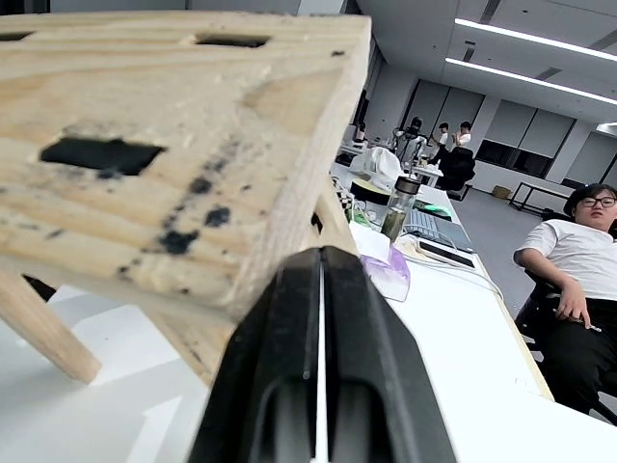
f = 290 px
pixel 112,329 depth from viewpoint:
319 mm
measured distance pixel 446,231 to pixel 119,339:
1039 mm
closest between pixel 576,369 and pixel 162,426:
Pixel 162,426
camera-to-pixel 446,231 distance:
1072 mm
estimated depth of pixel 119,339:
309 mm
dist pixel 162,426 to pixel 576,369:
1250 mm
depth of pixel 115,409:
245 mm
